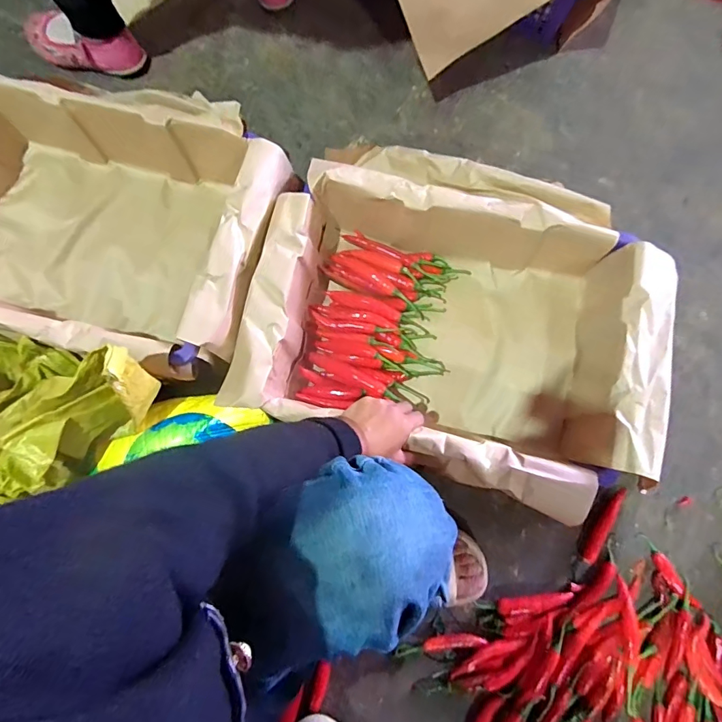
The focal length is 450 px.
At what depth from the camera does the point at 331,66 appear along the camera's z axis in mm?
850

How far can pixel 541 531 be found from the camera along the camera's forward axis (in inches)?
26.66

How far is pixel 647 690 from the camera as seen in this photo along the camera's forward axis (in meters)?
0.63

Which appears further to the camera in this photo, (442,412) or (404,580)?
(442,412)

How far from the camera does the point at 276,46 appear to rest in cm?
85.6

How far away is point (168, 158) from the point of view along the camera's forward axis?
722mm

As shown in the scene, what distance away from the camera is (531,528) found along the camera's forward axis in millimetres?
678

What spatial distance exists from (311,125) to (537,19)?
1.430 feet

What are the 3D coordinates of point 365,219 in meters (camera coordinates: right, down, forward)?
(0.007, -0.231, 0.735)

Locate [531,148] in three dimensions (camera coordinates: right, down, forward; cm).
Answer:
(30.1, -37.5, 79.6)

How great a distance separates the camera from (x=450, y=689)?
631 mm

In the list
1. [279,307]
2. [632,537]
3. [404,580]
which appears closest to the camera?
[404,580]

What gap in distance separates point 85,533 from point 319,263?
1.839 ft

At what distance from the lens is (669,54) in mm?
852

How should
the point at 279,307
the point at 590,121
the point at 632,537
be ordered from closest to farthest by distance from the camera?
the point at 279,307, the point at 632,537, the point at 590,121

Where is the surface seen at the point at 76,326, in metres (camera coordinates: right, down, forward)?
(-0.359, -0.044, 0.570)

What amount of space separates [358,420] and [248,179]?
359 millimetres

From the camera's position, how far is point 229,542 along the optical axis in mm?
289

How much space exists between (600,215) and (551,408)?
0.28 m

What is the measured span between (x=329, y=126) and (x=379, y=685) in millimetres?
911

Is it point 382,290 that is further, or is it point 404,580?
point 382,290

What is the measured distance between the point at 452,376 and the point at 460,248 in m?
0.21

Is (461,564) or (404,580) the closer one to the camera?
(404,580)
